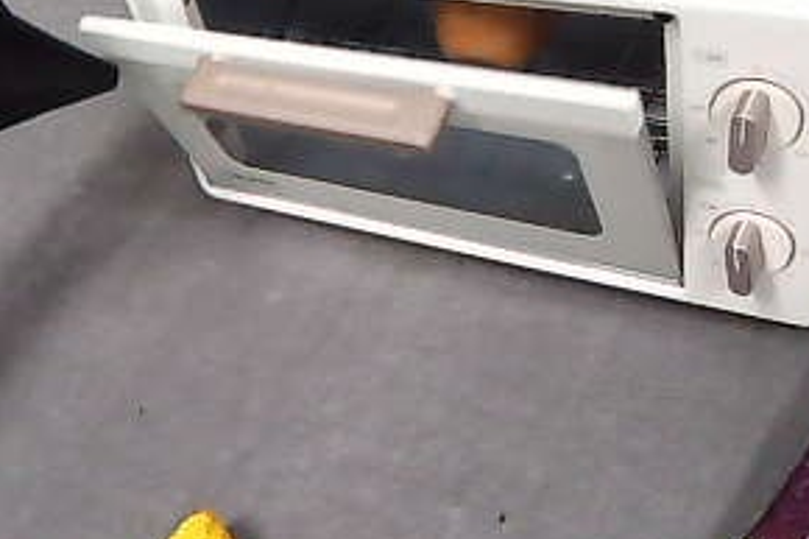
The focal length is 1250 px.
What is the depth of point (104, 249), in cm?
80.7
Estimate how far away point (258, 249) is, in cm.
77.0
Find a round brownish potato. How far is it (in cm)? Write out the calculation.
Location: (489, 34)
Edge pixels: (436, 28), (544, 40)
Apparent size = √((544 − 436)² + (40 − 28)²) = 109 px
Real size ≈ 5.2 cm
Distance from the camera = focal length × real size / apparent size = 1250 × 5.2 / 109 = 59.6 cm
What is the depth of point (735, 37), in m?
0.497
